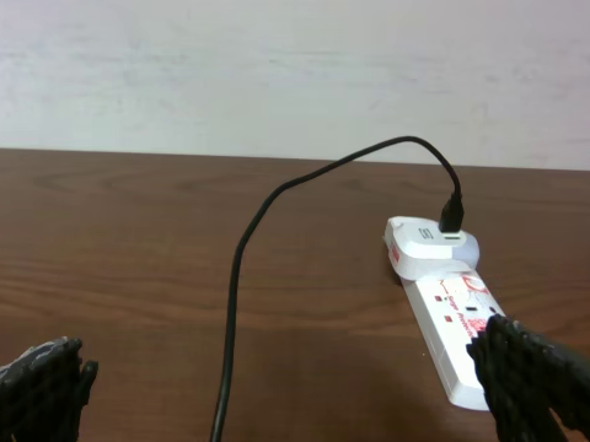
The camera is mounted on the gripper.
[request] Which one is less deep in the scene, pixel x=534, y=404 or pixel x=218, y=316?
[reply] Pixel x=534, y=404
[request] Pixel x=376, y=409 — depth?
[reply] Around 26.9 cm
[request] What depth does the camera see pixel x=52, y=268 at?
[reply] Around 36.7 cm
